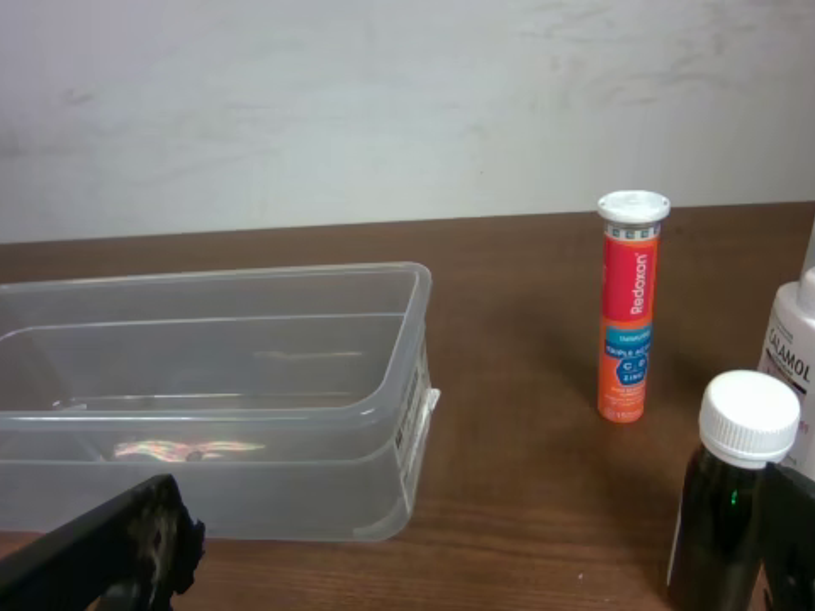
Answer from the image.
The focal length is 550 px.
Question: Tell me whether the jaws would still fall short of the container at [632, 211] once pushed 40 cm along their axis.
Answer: No

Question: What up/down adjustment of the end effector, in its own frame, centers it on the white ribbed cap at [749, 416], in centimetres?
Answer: down by 3.9

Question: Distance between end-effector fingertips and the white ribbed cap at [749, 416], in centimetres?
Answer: 13.4

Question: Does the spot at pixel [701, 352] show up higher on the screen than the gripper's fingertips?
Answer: Yes

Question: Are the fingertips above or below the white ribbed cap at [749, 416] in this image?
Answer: Below

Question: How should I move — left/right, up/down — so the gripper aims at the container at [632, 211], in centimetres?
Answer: right by 8.7, then up by 0.2

